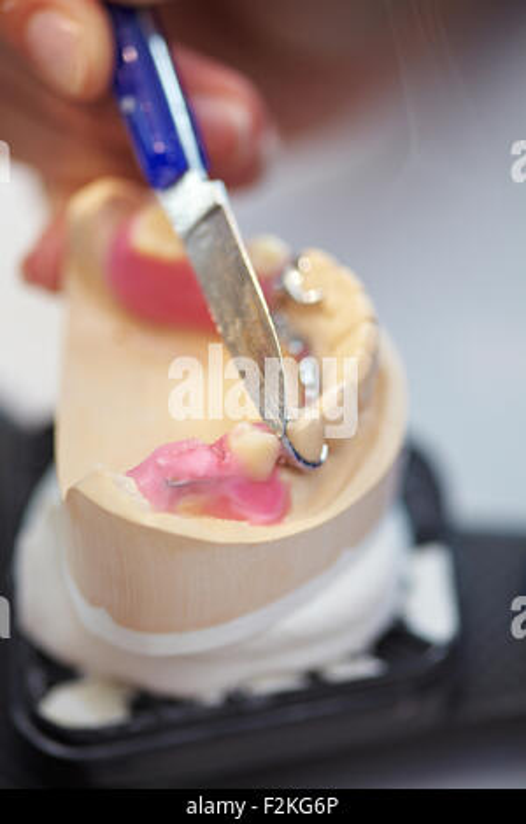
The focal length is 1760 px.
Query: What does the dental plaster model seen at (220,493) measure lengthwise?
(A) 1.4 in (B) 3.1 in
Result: B
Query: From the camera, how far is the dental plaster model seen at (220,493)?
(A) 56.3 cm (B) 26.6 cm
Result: B
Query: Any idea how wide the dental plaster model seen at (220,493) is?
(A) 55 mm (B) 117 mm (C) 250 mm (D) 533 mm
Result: A
